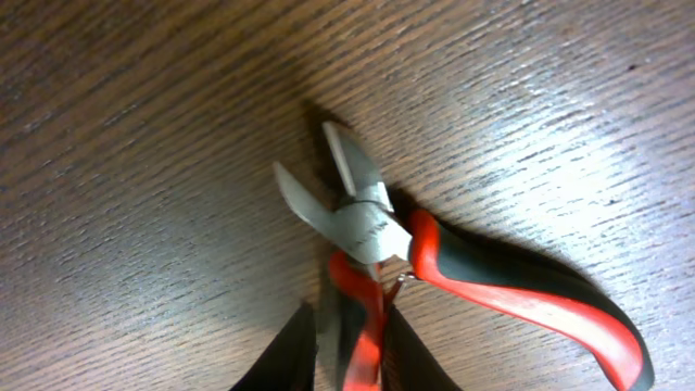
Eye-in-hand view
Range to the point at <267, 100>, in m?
Approx. 0.067 m
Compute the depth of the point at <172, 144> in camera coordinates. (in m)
Approx. 0.072 m
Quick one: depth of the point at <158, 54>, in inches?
Approx. 2.5 in
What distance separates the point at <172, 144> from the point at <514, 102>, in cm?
Approx. 6.8 cm
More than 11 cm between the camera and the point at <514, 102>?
No
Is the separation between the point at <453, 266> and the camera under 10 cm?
Yes
